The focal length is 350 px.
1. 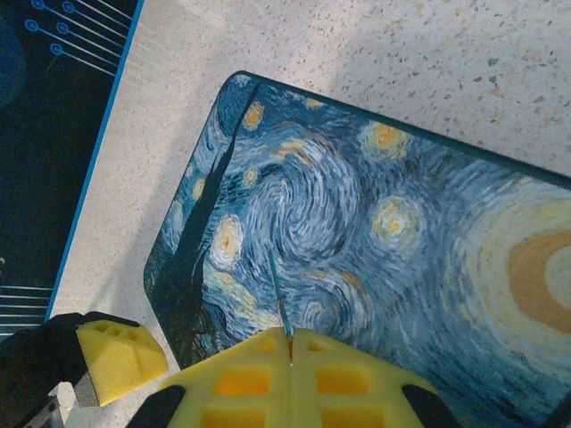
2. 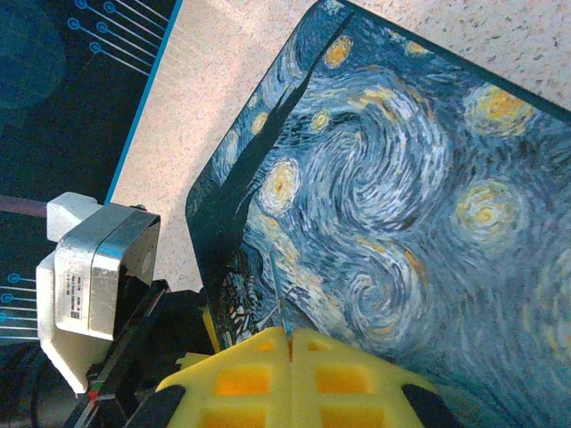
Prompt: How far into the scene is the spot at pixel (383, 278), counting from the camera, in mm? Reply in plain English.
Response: Roughly 93 mm.

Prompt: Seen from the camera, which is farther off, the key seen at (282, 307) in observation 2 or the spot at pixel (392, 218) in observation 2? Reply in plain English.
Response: The more distant is the key seen at (282, 307) in observation 2.

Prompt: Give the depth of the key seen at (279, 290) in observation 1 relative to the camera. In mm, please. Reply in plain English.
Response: It's roughly 119 mm from the lens.

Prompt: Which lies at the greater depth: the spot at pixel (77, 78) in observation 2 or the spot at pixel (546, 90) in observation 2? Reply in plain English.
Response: The spot at pixel (77, 78) in observation 2 lies farther out.

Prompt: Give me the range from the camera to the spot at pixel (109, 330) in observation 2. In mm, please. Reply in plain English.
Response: 139 mm.

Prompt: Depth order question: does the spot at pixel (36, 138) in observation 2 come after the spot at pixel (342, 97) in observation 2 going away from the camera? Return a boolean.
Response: True

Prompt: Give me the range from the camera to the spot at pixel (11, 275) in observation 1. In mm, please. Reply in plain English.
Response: The depth is 628 mm.

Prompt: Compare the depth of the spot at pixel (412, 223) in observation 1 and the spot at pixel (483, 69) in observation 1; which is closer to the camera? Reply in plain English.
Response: That would be the spot at pixel (412, 223) in observation 1.

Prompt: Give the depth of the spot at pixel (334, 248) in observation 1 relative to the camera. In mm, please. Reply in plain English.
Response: It's about 105 mm away.

